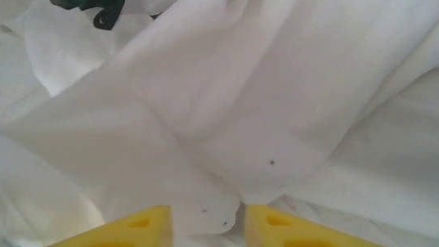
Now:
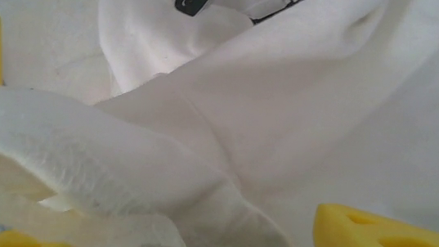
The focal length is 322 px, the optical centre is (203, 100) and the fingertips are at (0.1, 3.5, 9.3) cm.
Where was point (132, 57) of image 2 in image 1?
[65, 76]
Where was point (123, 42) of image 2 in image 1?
[54, 65]
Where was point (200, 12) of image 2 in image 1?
[116, 24]
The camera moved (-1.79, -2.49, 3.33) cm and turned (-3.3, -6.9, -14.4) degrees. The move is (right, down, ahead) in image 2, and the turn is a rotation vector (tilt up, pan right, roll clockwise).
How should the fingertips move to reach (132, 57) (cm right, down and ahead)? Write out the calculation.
Match in image 1: (65, 76)
Lens distortion: small
Corrected for the turn = (65, 76) rotated by (3.3, 6.9, 14.4) degrees = (120, 31)
Disparity in y = 31 - 57 = -26 px
Pixels from centre = 31 - 100 = -69 px
Depth = (focal length × move down - pixels from centre × move ahead) / disparity = (322 × (-2.49) - (-69) × 3.33) / (-26) = (-801.78 - (-229.77)) / (-26) = -572.01 / (-26) = 22.0 cm
Right of the camera = (x - centre x) × depth / focal length = (132 - 203) × 22.0 / 322 = -4.9 cm
Down from the camera = (y - centre y) × depth / focal length = (57 - 100) × 22.0 / 322 = -2.9 cm
From the fingertips = (right, down, depth) - fingertips = (-4.9, -2.9, 22.0) - (0.1, 3.5, 9.3) = (-5.0, -6.4, 12.7) cm
Would closing now pinch that exact spot? no
